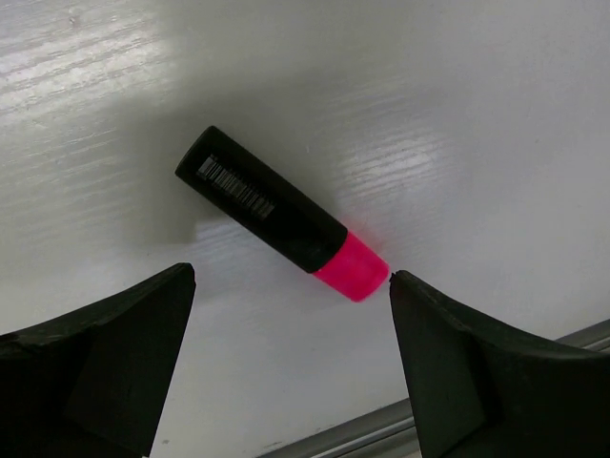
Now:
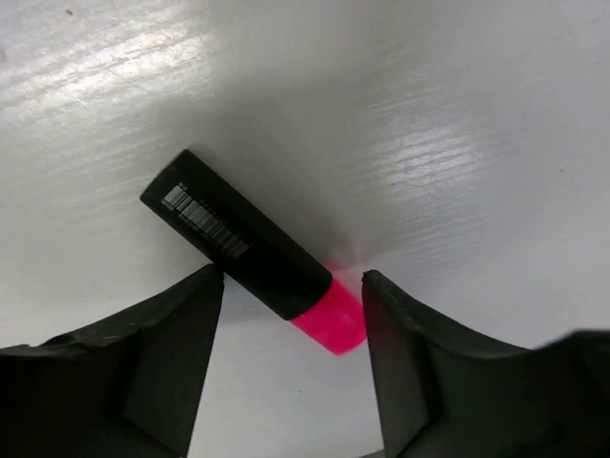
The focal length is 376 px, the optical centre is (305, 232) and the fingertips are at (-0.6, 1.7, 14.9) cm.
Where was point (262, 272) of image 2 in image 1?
[286, 229]
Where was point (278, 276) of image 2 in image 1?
[301, 232]
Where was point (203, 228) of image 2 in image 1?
[234, 193]
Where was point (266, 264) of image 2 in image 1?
[290, 222]
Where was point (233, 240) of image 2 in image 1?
[260, 202]
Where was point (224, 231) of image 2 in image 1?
[252, 194]
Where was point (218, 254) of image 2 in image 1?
[246, 216]
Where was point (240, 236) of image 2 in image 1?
[266, 198]
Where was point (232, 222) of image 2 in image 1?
[258, 186]
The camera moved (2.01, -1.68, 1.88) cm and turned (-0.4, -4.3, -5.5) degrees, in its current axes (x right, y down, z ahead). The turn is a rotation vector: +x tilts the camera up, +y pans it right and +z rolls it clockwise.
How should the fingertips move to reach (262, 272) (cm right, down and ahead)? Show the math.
In image 1: (286, 229)
Lens distortion: small
With the camera's turn undone = (286, 229) rotated by (0.4, 4.3, 5.5) degrees = (315, 226)
Parallax in x = 315 − 262 = 53 px
Pixels from centre = 315 − 305 = 10 px
Depth = (focal length × move right − pixels from centre × move ahead) / parallax = (376 × 2.01 − 10 × 1.88) / 53 = (755.76 − 18.8) / 53 = 736.96 / 53 = 13.9 cm
Right of the camera = (x − centre x) × depth / focal length = (262 − 305) × 13.9 / 376 = -1.6 cm
Down from the camera = (y − centre y) × depth / focal length = (272 − 232) × 13.9 / 376 = 1.5 cm
Offset = (right, down, depth) − fingertips = (-1.6, 1.5, 13.9) − (-0.6, 1.7, 14.9) = (-1.0, -0.2, -1.0) cm
Between the fingers? yes
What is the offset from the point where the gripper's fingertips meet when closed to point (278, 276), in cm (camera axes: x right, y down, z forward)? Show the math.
In image 1: (301, 232)
Lens distortion: small
With the camera's turn undone = (301, 232) rotated by (0.4, 4.3, 5.5) degrees = (329, 230)
Parallax in x = 329 − 278 = 51 px
Pixels from centre = 329 − 305 = 24 px
Depth = (focal length × move right − pixels from centre × move ahead) / parallax = (376 × 2.01 − 24 × 1.88) / 51 = (755.76 − 45.12) / 51 = 710.64 / 51 = 13.9 cm
Right of the camera = (x − centre x) × depth / focal length = (278 − 305) × 13.9 / 376 = -1.0 cm
Down from the camera = (y − centre y) × depth / focal length = (276 − 232) × 13.9 / 376 = 1.6 cm
Offset = (right, down, depth) − fingertips = (-1.0, 1.6, 13.9) − (-0.6, 1.7, 14.9) = (-0.4, -0.1, -1.0) cm
Between the fingers? yes
